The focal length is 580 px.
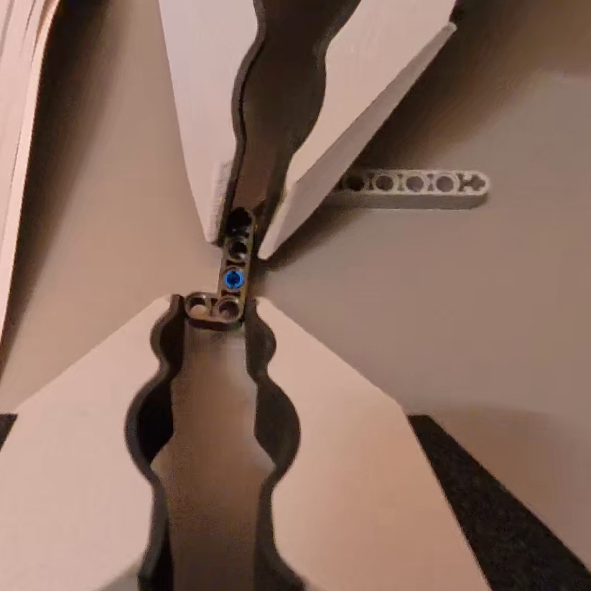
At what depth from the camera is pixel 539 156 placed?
0.18 m

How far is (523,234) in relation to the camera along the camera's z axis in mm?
174

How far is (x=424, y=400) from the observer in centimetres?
15.5

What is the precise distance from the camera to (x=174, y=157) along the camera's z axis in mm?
174

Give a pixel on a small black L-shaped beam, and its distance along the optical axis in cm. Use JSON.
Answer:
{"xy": [233, 256], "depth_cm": 15.8}

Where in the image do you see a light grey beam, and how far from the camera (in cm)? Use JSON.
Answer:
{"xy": [416, 185], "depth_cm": 17.5}

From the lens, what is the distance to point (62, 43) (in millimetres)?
185

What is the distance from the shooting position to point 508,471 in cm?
15.1

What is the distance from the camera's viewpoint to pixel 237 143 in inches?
5.29

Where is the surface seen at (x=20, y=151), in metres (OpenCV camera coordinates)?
(-0.073, -0.037, 0.148)

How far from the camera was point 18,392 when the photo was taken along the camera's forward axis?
0.15 meters
